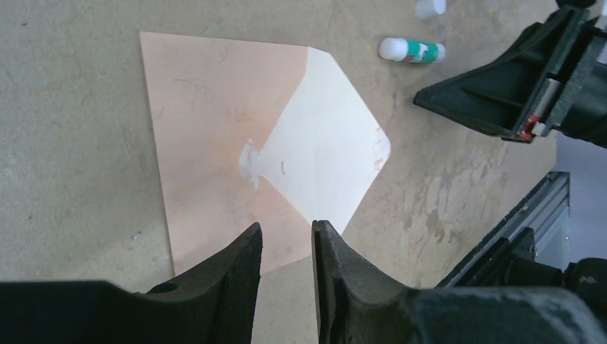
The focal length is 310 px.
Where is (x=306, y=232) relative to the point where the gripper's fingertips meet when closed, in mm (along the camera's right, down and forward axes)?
(6, 21, 94)

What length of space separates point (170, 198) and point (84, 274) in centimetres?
5.7

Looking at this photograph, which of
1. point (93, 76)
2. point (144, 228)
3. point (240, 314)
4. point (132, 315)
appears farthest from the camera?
point (144, 228)

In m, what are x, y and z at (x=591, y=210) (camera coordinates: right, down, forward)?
(0.564, 0.071, 0.605)

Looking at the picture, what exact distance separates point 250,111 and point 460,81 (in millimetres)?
179

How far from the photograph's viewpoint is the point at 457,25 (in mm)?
341

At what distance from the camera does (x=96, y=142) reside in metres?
0.158

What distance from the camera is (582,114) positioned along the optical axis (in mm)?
239

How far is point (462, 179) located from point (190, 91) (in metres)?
0.335

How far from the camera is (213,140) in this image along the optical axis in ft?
0.629

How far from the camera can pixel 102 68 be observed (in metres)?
0.157

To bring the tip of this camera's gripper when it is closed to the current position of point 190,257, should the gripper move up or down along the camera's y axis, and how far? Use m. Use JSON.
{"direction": "down", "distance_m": 0.027}

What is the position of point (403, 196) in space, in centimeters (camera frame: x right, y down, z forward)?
(9.7, 2.2, 31.5)

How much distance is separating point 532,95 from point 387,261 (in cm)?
19.1

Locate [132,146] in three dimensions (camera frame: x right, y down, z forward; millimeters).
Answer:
(-97, -15, 168)

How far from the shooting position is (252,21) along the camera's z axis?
7.92 inches

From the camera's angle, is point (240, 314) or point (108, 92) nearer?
point (240, 314)

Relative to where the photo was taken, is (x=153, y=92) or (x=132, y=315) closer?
(x=132, y=315)

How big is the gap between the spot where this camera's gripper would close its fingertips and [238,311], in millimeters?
68

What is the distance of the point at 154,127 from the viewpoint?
0.566 feet

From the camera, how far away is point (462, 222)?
1.294 feet

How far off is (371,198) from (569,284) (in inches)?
12.89

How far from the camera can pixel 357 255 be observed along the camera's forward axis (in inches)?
3.96

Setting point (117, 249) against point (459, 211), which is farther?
point (459, 211)

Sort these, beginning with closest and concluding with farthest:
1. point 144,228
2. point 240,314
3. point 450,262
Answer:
1. point 240,314
2. point 144,228
3. point 450,262

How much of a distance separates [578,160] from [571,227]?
0.152 m

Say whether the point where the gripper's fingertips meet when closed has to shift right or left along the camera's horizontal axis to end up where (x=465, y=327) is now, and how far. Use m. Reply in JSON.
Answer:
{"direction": "right", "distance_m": 0.024}
